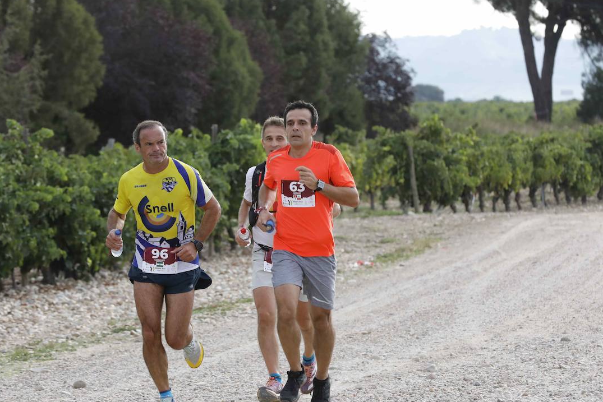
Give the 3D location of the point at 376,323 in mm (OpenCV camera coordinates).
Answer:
(729, 1191, 19385)

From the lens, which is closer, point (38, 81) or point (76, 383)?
point (76, 383)

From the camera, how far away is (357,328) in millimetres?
18911

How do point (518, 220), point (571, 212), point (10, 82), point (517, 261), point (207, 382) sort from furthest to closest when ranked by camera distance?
1. point (10, 82)
2. point (571, 212)
3. point (518, 220)
4. point (517, 261)
5. point (207, 382)

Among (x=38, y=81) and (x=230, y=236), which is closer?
(x=230, y=236)

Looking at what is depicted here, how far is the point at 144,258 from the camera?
1202 cm

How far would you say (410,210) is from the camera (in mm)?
50295

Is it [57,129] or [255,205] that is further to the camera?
[57,129]

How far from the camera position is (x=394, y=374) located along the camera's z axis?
1432cm

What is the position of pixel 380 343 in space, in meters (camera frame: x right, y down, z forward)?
(0.68, 1.23, 17.20)

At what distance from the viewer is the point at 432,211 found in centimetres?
5002

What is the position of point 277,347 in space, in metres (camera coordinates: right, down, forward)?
(-0.16, 0.96, 13.05)

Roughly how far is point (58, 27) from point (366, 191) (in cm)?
2189

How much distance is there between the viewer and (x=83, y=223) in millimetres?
25373

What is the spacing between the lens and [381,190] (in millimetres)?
50321

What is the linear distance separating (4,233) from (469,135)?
30.0 m

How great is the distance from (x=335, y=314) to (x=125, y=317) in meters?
2.48

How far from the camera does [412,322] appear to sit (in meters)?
19.3

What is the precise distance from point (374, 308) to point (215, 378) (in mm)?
6814

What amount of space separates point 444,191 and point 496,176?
2.64m

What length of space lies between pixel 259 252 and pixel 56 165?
1301 cm

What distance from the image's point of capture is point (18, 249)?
2354cm

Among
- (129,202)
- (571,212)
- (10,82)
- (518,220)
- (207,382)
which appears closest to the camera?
(129,202)
